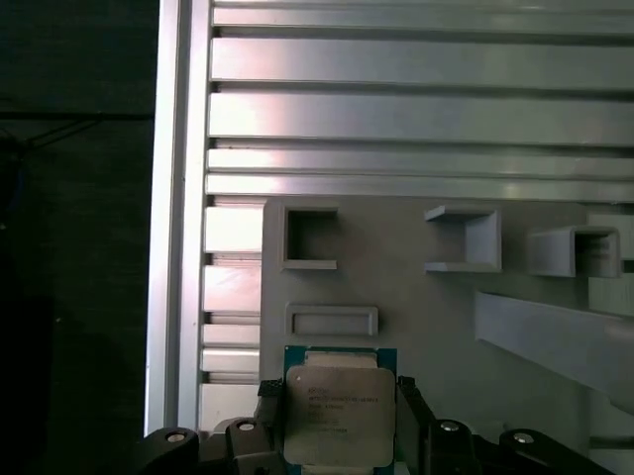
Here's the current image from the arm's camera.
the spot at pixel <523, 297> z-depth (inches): 10.3
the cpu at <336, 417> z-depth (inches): 5.9
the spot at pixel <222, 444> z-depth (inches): 4.2
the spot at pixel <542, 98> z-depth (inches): 10.8
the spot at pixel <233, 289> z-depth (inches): 10.5
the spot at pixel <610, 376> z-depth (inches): 5.2
